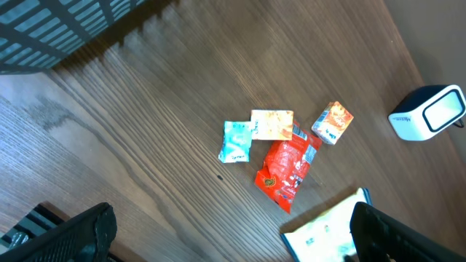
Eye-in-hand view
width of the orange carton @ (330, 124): 7.6 cm
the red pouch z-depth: 43.1 cm
